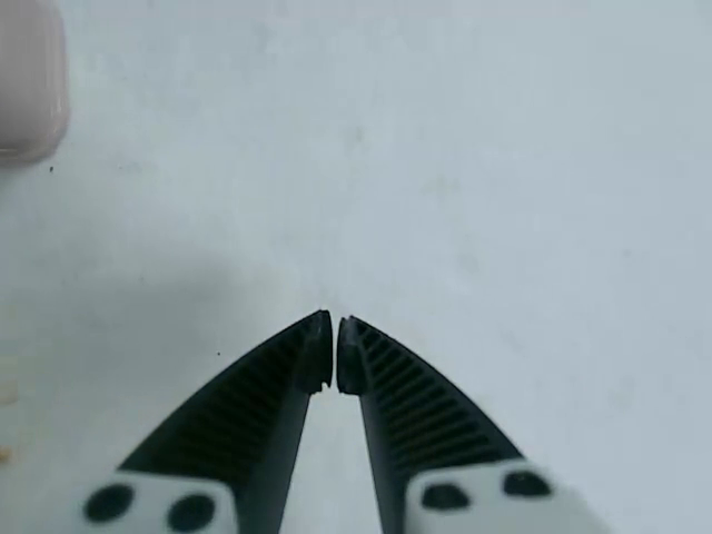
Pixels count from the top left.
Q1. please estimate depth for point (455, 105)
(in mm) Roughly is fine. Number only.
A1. 218

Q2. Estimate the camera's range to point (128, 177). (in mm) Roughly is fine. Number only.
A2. 208

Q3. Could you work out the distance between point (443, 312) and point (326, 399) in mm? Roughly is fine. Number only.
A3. 59

